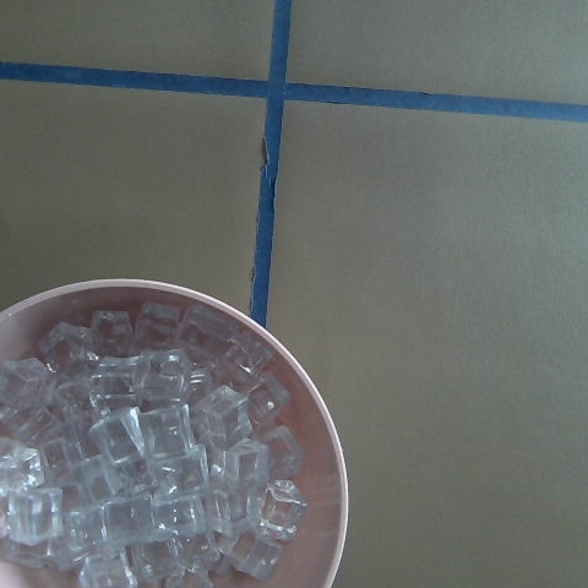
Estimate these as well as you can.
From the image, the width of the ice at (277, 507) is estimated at 3 cm.
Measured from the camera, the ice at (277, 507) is 29 cm away.
